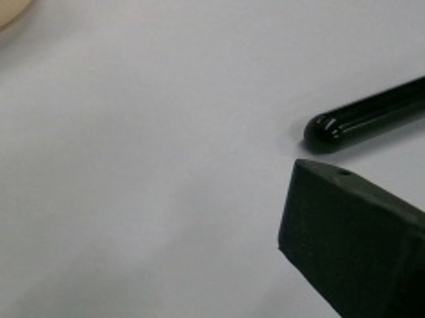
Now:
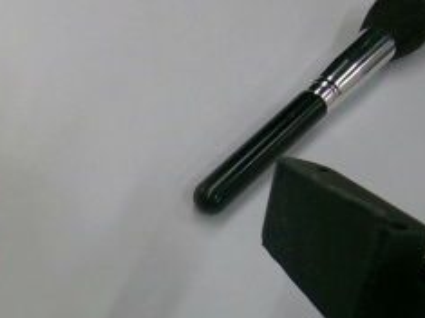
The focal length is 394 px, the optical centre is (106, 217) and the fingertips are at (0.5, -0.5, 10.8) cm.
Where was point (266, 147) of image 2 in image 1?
[395, 110]
